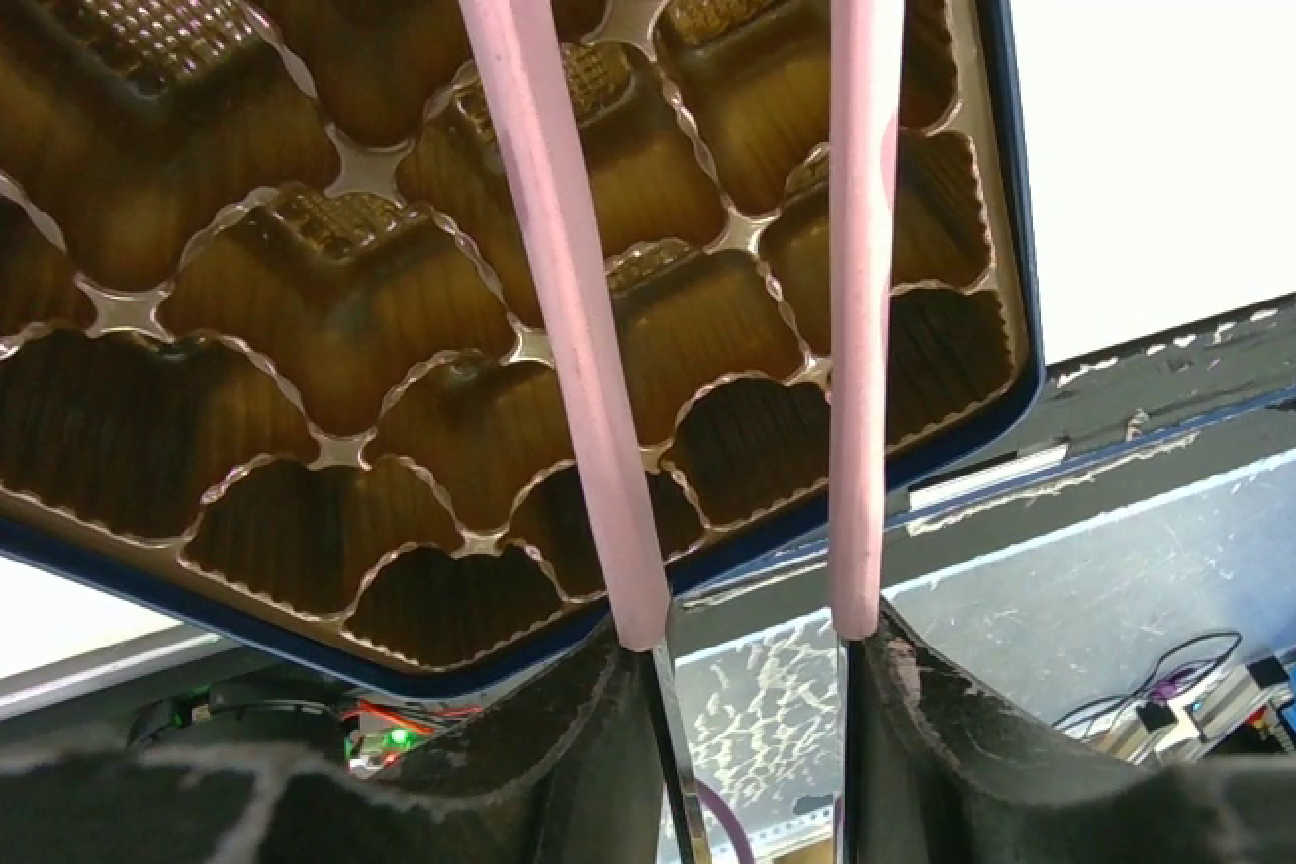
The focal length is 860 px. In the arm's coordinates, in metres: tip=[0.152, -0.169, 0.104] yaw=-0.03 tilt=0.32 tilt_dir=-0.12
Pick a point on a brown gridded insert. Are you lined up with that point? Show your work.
Brown gridded insert: at (236, 386)
Spot straight below the gripper: (654, 323)
Error right in the image ≈ -0.088 m
Error up in the image ≈ 0.000 m
Image right, in the arm's axes = (cos(yaw), sin(yaw)) = (cos(-0.03), sin(-0.03)) = (1.000, -0.030)
Image up, in the arm's axes = (-sin(yaw), cos(yaw)) = (0.030, 1.000)
Move = error right × image right + error up × image up = -0.088 × (1.000, -0.030) + 0.000 × (0.030, 1.000) = (-0.088, 0.003) m
Goal = tip + move = (0.152, -0.169) + (-0.088, 0.003) = (0.064, -0.166) m
Length of the move = √((-0.088)² + 0.003²) = 0.088 m
Lined up (within 0.02 m)? 0.088 ≥ 0.02, so no
